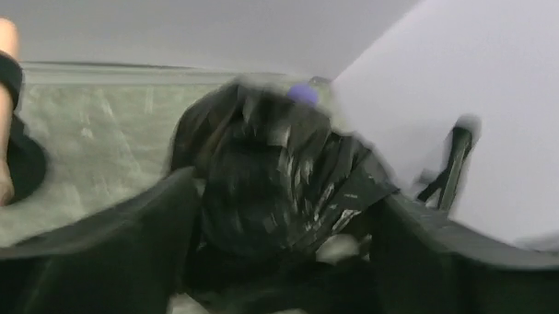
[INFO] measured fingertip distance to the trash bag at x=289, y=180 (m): 0.01
